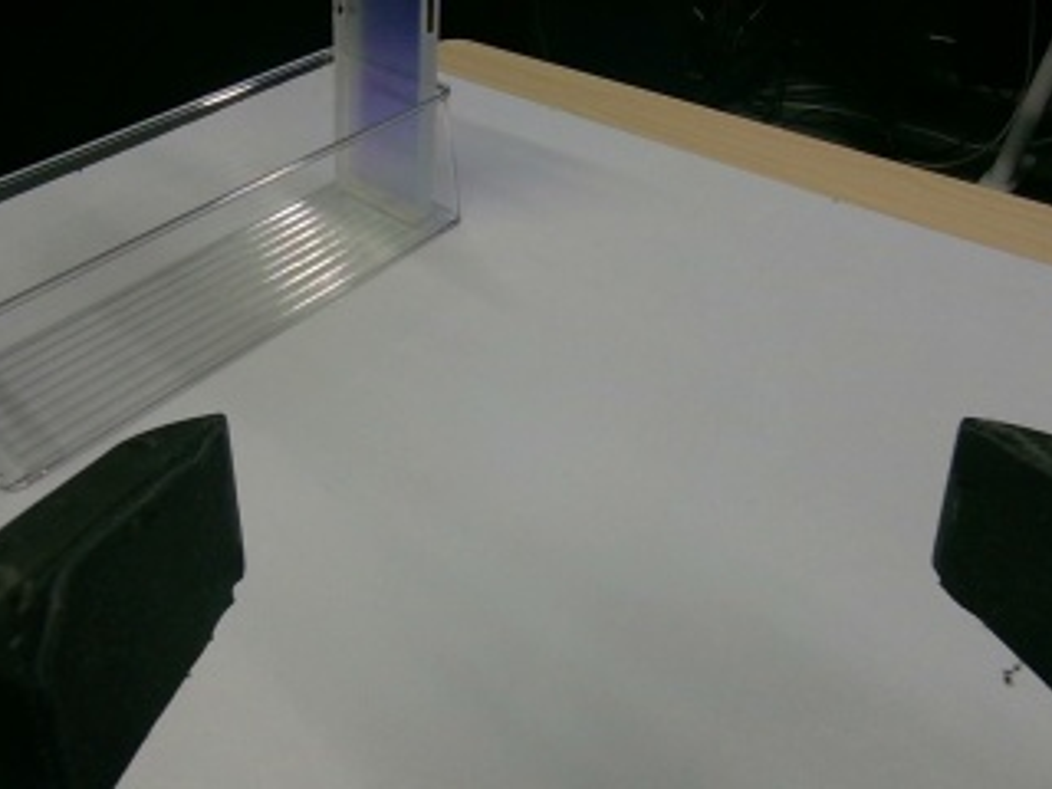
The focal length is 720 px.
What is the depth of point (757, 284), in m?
0.34
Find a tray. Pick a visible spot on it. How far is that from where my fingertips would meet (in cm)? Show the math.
Where the fingertips would meet: pixel (578, 435), depth: about 11.2 cm
Tray: pixel (64, 336), depth: about 34.4 cm
Ahead = object depth - fingertip depth = 34.4 - 11.2 = 23.2 cm
Right of the fingertips: about -23.0 cm
Down from the fingertips: about -3.4 cm
Distance = sqrt(ahead^2 + right^2 + down^2) = sqrt(23.2^2 + (-23.0)^2 + (-3.4)^2) = 32.8 cm
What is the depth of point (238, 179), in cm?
44.1
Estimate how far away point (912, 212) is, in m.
0.41
